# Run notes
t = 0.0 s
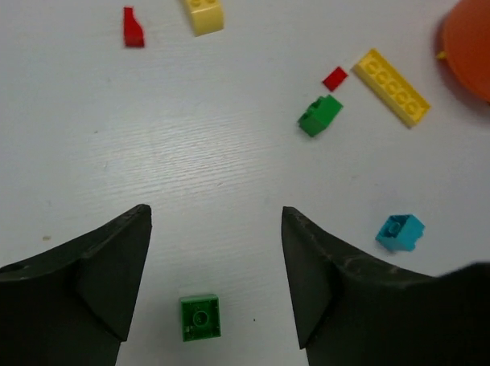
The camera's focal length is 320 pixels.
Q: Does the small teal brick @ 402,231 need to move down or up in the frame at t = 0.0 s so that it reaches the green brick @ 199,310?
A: down
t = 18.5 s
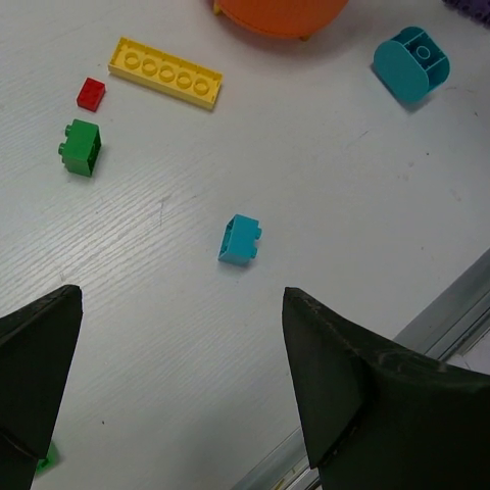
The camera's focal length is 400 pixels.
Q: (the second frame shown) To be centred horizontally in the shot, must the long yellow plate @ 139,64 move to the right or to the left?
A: right
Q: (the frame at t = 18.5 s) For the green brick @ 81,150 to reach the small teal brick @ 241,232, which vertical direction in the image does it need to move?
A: down
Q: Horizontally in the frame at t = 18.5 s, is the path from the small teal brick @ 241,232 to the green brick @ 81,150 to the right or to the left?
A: left
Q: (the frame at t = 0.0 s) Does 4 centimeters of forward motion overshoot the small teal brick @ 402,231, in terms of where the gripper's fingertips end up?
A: no
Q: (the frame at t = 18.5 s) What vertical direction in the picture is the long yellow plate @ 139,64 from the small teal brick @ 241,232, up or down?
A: up
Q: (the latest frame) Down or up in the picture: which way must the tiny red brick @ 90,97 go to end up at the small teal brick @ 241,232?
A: down
